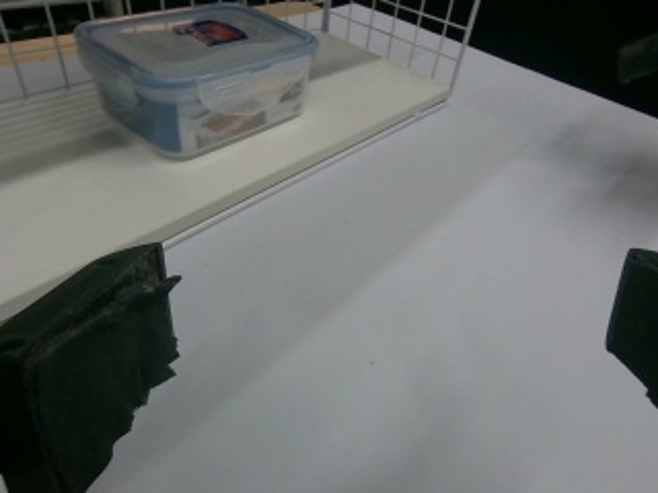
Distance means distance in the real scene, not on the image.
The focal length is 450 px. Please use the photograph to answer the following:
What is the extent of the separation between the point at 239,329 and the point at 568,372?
149 mm

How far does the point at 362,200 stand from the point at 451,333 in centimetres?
10.4

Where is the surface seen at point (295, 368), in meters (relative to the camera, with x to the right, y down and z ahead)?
(-0.014, 0.050, 0.183)

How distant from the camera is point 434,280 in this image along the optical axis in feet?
0.760

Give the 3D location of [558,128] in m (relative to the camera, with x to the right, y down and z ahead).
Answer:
(0.208, -0.107, 0.393)

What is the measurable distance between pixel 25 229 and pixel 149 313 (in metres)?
0.160

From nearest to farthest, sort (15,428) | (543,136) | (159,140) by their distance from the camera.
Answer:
1. (15,428)
2. (159,140)
3. (543,136)

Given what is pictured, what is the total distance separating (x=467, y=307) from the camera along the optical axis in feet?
0.720

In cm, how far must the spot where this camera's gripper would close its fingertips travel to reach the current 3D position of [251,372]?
9.3

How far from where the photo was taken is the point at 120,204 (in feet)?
0.734

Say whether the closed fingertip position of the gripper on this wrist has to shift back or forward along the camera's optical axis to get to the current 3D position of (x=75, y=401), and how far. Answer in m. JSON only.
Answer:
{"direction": "back", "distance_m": 0.048}

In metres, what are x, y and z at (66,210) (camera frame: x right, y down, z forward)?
(-0.125, -0.017, 0.216)

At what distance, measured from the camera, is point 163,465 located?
5.92 inches

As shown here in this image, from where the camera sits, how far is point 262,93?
10.29 inches

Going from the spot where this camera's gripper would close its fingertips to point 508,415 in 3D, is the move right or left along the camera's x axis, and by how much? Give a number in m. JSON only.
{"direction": "right", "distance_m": 0.059}

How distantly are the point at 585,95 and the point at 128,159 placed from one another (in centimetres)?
45.3

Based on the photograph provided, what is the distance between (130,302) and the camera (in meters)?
0.077

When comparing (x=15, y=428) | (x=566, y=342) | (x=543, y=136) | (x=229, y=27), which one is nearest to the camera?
(x=15, y=428)

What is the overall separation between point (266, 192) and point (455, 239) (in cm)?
11.4

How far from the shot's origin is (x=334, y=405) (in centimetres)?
17.3

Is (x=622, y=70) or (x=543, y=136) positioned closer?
(x=622, y=70)

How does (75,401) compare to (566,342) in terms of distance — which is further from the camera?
(566,342)

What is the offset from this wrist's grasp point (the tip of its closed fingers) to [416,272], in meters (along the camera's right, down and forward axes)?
(0.032, 0.007, 0.122)

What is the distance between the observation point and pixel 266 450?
0.517 feet

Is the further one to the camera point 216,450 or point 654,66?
point 654,66

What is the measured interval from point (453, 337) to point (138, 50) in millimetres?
218

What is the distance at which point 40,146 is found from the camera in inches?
9.81
